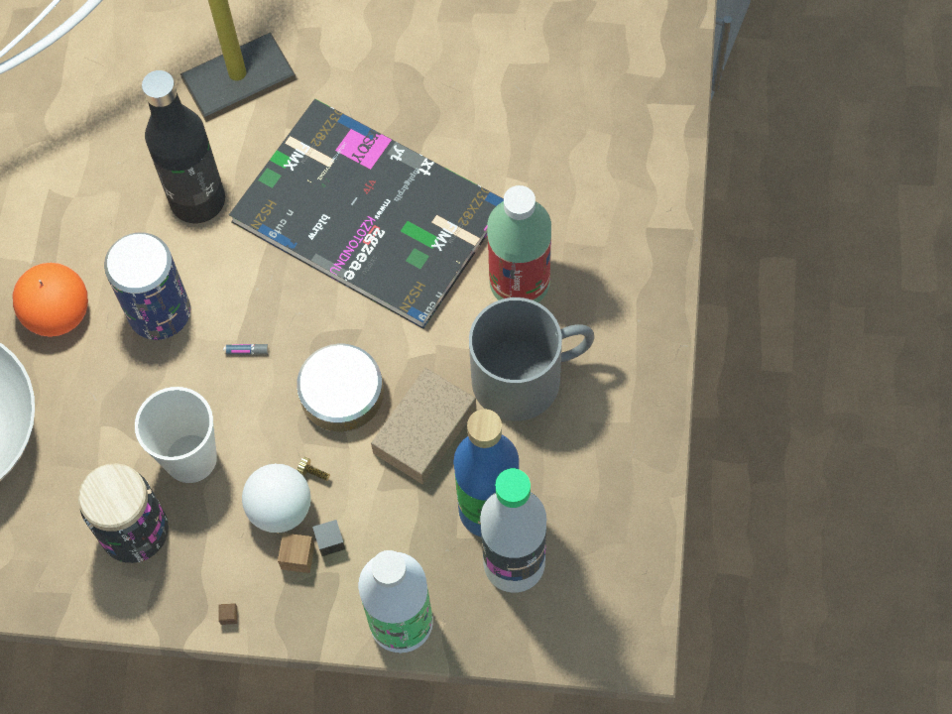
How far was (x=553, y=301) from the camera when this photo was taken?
1910mm

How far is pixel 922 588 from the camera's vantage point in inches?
99.28

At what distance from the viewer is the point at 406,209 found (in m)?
1.936

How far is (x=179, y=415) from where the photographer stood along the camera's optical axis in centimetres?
181.8

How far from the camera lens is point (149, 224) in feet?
6.417

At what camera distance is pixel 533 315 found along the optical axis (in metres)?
1.824

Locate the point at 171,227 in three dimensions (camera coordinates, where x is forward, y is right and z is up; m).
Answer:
(1.954, -0.322, 0.137)

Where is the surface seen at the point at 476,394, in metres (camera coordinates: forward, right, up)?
(1.855, 0.001, -0.037)

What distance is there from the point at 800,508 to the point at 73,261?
112.0 centimetres

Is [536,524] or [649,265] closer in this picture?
[536,524]

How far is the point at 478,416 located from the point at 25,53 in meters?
0.589

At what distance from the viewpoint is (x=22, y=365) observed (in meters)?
1.827

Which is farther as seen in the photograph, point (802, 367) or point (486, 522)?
point (802, 367)

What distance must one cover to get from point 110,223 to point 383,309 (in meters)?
0.309

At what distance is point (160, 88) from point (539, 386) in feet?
1.509

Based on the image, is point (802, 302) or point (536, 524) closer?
point (536, 524)

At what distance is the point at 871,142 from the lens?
2794 mm

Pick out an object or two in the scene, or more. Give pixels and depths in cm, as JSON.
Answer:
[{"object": "bottle", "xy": [520, 247], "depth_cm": 178.7}, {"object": "battery", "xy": [245, 349], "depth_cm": 188.6}]
